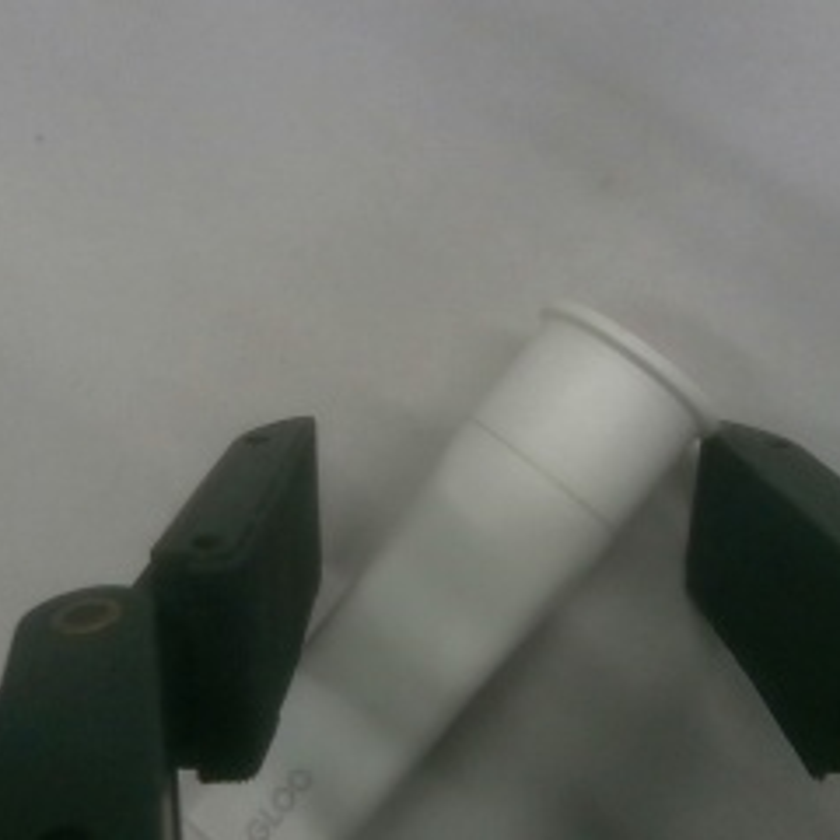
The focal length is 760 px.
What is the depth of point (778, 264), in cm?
11.2
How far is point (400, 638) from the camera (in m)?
0.090
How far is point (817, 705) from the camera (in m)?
0.070
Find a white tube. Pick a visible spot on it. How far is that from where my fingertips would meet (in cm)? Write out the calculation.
Where the fingertips would meet: at (496, 464), depth ≈ 11.2 cm
White tube: at (589, 418), depth ≈ 8.9 cm
Ahead = object depth - fingertip depth = 8.9 - 11.2 = -2.3 cm
Right of the fingertips ≈ 0.9 cm
Down from the fingertips ≈ -0.7 cm
Distance = √(ahead² + right² + down²) = √((-2.3)² + 0.9² + (-0.7)²) = 2.6 cm
